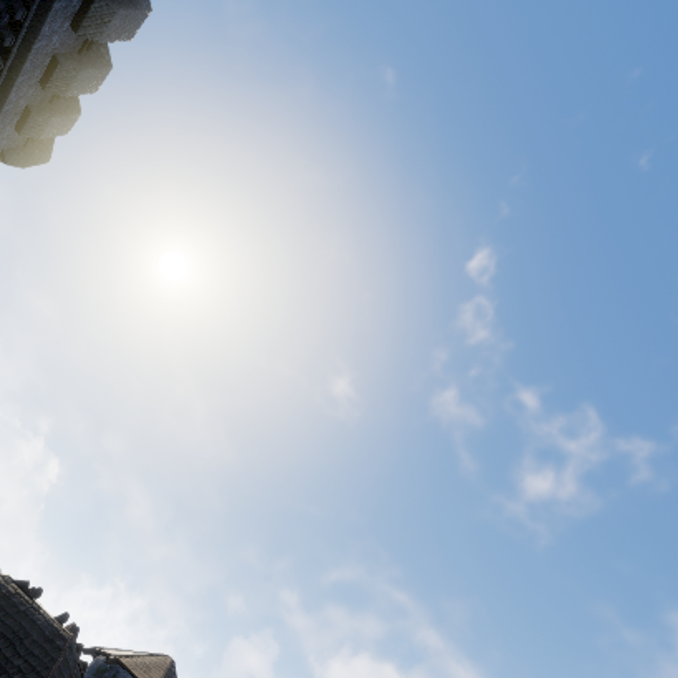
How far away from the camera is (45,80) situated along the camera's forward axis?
52.9 feet

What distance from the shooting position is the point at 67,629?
1391cm

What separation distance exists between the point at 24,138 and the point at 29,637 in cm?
1657

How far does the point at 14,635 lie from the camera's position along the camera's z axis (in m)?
12.7

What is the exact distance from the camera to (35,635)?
42.7 ft

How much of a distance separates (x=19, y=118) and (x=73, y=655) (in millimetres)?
17040

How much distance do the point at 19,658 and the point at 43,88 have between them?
53.5 ft

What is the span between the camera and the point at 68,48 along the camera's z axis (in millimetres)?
15703

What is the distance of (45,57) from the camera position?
15.4m

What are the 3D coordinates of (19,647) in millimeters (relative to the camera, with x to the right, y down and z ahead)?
(-8366, 8044, 12415)

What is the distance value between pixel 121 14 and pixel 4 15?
2.92m

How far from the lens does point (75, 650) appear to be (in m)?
13.9

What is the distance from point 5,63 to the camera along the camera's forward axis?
48.6 feet

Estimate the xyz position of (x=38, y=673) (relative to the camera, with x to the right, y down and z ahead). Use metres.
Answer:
(-7.61, 8.46, 12.01)

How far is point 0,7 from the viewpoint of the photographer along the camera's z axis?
13257mm

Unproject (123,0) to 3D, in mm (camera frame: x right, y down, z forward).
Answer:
(-5907, -8904, 14642)
